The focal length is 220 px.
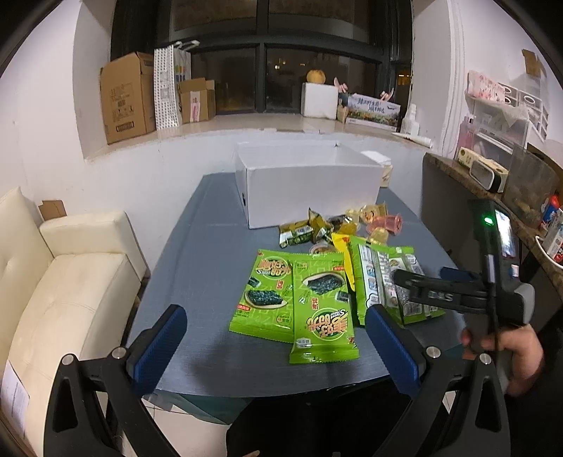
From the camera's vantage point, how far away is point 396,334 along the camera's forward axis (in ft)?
0.256

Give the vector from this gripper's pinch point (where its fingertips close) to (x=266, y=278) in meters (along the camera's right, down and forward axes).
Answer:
(-0.015, 0.013, 0.164)

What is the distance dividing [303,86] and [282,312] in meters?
1.025

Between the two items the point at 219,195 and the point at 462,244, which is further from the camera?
the point at 462,244

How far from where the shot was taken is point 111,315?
1.847 feet

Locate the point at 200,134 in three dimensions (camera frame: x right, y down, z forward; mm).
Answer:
(-243, -346, 591)

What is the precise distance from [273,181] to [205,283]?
197mm

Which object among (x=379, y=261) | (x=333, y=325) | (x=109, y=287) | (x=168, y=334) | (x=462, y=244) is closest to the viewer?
(x=168, y=334)

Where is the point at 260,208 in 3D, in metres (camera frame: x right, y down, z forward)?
(-0.030, -0.062, 0.379)

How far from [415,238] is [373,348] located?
0.286 m

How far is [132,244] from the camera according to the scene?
0.778 m

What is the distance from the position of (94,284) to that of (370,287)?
85.7 cm

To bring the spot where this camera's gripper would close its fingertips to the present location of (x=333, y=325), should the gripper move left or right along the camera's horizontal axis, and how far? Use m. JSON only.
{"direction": "right", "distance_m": 0.065}

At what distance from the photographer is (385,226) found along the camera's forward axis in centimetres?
39.8

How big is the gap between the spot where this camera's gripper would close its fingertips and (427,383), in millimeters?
98

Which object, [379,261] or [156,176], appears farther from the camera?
[156,176]

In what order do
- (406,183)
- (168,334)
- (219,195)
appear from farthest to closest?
(406,183)
(219,195)
(168,334)

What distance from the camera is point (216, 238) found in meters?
0.381

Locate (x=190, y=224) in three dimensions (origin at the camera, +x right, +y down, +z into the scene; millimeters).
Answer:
(-177, -39, 415)

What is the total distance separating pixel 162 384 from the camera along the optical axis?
179 mm

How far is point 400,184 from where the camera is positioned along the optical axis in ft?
2.500

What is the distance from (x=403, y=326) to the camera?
0.804 feet

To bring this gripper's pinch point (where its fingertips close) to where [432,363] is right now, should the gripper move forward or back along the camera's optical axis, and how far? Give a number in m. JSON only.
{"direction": "back", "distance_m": 0.074}

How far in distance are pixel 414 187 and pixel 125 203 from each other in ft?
3.925

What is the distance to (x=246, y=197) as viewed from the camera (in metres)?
0.374

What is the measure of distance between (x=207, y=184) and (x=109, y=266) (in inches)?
20.72

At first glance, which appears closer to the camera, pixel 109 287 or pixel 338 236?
pixel 338 236
